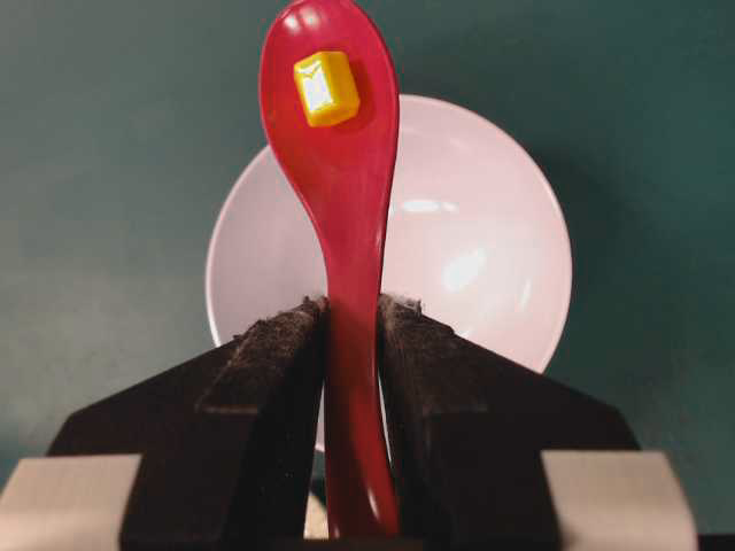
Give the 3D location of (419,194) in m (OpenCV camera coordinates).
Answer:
(0.027, -0.044, 0.355)

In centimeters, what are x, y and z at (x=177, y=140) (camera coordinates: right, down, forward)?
(-10.1, -8.0, 40.6)

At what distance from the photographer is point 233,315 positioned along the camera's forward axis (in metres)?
0.318

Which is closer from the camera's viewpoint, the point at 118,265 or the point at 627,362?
the point at 627,362

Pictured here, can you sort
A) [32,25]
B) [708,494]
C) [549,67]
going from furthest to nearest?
[32,25]
[549,67]
[708,494]

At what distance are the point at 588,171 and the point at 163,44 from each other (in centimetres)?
24.2

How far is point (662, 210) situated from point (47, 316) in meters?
0.320

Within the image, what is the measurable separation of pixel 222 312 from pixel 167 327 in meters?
0.089

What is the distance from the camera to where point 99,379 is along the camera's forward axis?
39.4cm

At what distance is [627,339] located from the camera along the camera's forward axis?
34.0 centimetres

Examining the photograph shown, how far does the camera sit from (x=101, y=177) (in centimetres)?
41.3

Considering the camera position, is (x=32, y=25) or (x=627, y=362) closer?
(x=627, y=362)

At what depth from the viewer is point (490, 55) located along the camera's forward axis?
377 mm

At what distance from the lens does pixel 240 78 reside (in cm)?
40.4

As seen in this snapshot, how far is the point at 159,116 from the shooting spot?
41.1 cm

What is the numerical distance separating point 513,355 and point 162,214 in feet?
0.676

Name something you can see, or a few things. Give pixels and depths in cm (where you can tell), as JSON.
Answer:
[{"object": "bowl", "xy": [504, 263], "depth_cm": 33.1}, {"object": "spoon", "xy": [338, 171]}, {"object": "block", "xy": [326, 87]}]

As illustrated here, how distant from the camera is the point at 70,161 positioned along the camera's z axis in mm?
419
